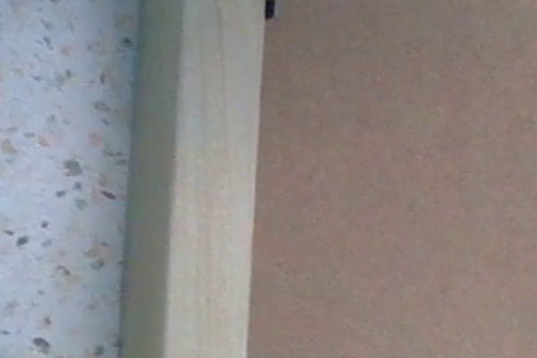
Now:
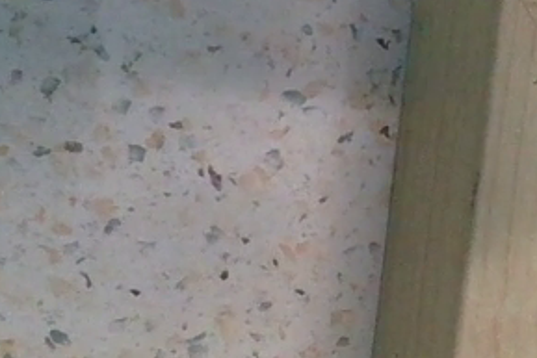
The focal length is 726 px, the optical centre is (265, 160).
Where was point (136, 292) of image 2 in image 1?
out of view
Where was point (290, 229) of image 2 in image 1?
out of view
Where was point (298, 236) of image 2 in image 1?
out of view
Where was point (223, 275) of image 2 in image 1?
out of view
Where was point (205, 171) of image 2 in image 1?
out of view
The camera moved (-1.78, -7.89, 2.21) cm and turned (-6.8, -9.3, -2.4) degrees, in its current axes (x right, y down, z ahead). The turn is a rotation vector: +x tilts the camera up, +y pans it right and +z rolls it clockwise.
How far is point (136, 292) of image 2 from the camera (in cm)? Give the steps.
Same point in image 1: out of view, so can't triangulate
Depth by eye ≈ 12.0 cm
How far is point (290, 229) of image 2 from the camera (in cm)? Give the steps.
Same point in image 1: out of view, so can't triangulate
Depth by eye ≈ 12.9 cm
